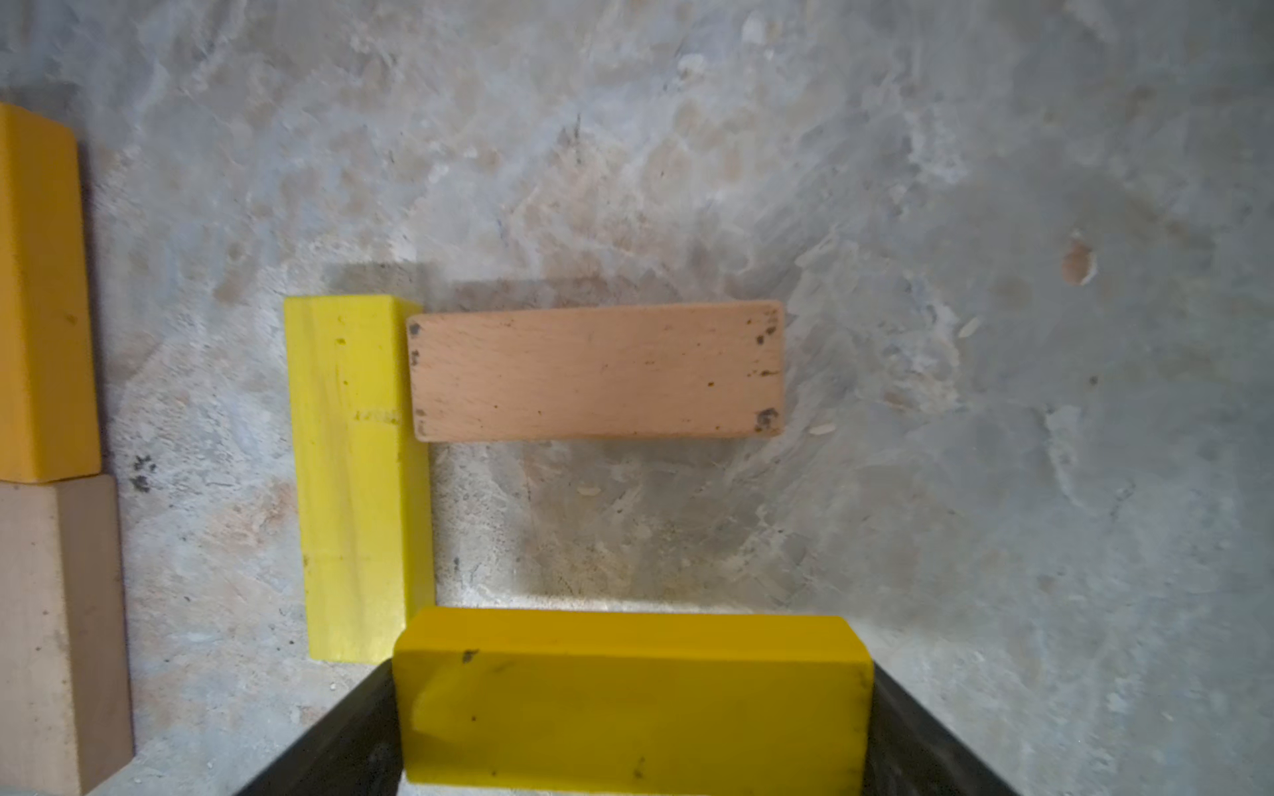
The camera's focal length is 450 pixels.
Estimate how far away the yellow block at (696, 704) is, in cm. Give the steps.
True size ~ 7.6 cm
Edge pixels: (397, 697), (868, 708)
Apparent size = sqrt((868 - 397)**2 + (708 - 697)**2) = 471 px
Depth = focal length * true size / apparent size = 450 * 7.6 / 471 = 7.3 cm
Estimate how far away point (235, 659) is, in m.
0.142
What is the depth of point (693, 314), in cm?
10.4
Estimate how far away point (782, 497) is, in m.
0.120
